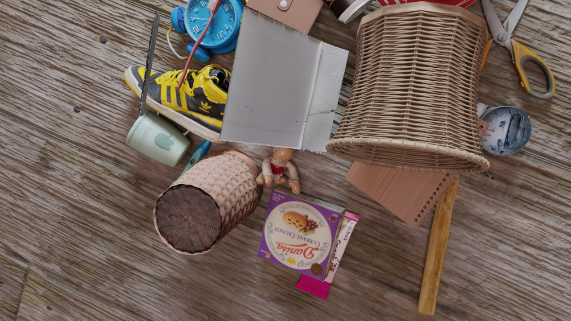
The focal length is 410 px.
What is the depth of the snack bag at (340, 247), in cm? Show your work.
Edges: (347, 210), (313, 295)
Actual size ≈ 18.3 cm
Apparent size = √((347 − 313)² + (295 − 210)²) = 92 px
Distance = focal length × actual size ÷ apparent size = 410 × 18.3 ÷ 92 = 81.6 cm
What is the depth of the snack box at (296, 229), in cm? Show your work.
Edges: (310, 196), (290, 269)
Actual size ≈ 14.6 cm
Apparent size = √((310 − 290)² + (269 − 196)²) = 76 px
Distance = focal length × actual size ÷ apparent size = 410 × 14.6 ÷ 76 = 78.8 cm
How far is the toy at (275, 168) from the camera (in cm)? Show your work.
Edges: (293, 149), (293, 192)
Actual size ≈ 8.4 cm
Apparent size = 192 − 149 = 43 px
Distance = focal length × actual size ÷ apparent size = 410 × 8.4 ÷ 43 = 80.1 cm
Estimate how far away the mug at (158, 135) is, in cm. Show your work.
Edges: (133, 124), (184, 155)
Actual size ≈ 11.9 cm
Apparent size = √((184 − 133)² + (155 − 124)²) = 60 px
Distance = focal length × actual size ÷ apparent size = 410 × 11.9 ÷ 60 = 81.3 cm
